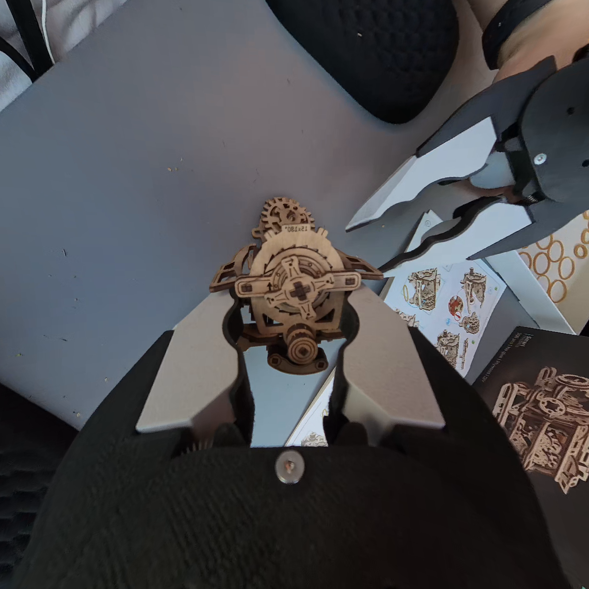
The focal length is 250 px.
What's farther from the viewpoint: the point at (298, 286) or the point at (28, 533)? the point at (28, 533)
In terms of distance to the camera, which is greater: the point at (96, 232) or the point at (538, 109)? the point at (96, 232)
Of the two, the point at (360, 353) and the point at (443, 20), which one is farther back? the point at (443, 20)
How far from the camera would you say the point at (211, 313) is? 0.099 m
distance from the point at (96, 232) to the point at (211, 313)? 0.147 m
